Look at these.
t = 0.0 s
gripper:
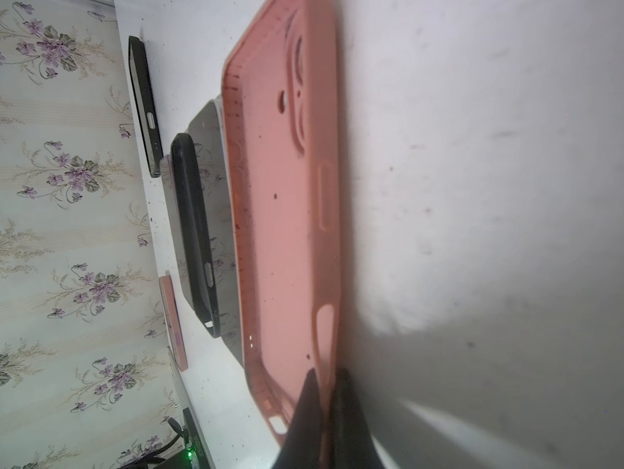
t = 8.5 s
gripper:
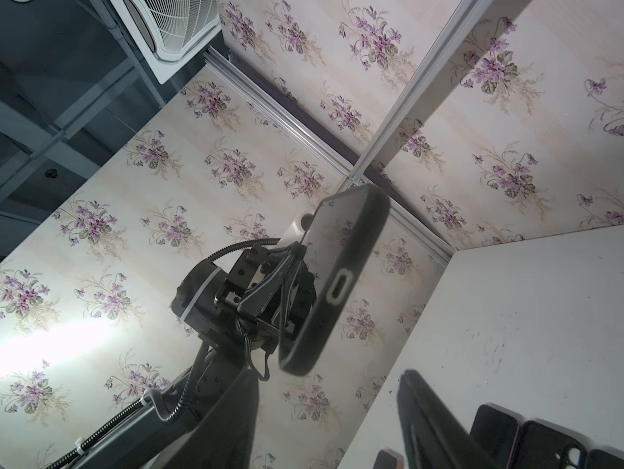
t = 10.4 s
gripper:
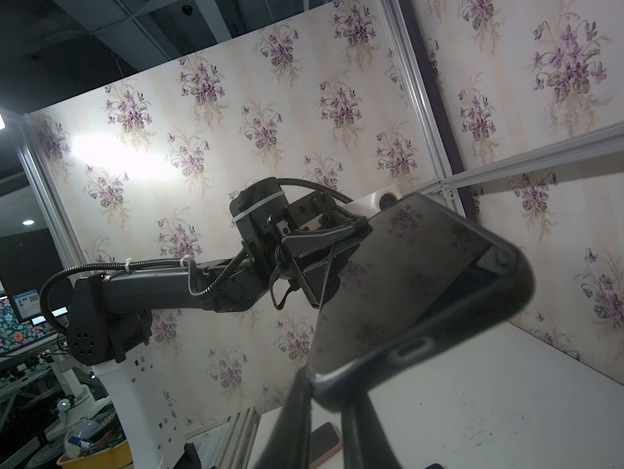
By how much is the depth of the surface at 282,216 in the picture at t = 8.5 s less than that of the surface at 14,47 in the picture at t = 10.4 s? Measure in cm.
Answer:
138.8cm
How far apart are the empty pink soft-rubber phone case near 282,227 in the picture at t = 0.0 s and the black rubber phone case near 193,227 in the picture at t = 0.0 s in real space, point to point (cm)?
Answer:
12.3cm
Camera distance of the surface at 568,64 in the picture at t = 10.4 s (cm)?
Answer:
40.2cm
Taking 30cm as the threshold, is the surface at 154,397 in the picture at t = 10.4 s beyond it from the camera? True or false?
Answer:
true
